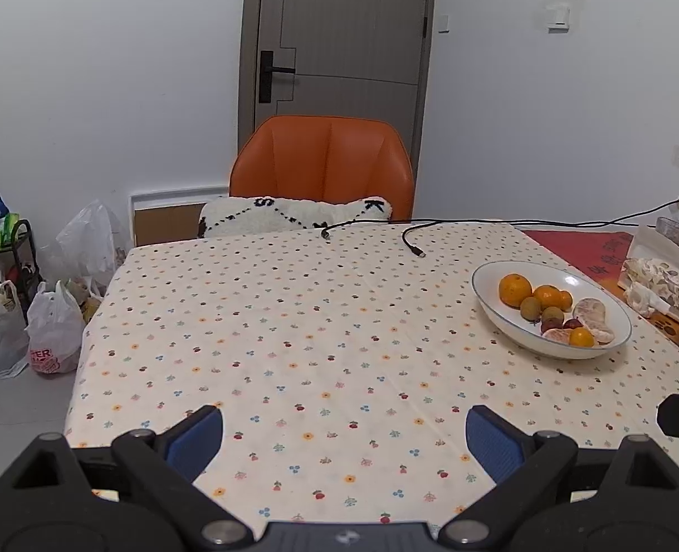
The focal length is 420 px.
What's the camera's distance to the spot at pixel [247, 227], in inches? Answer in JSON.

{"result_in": 37.9}

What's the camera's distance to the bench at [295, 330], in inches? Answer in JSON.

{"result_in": 16.5}

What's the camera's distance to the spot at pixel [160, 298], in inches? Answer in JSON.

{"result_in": 18.2}

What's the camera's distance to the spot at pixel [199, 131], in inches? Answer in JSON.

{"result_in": 64.5}

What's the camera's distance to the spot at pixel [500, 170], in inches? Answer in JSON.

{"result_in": 57.5}

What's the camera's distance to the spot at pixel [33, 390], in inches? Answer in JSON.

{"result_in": 48.3}

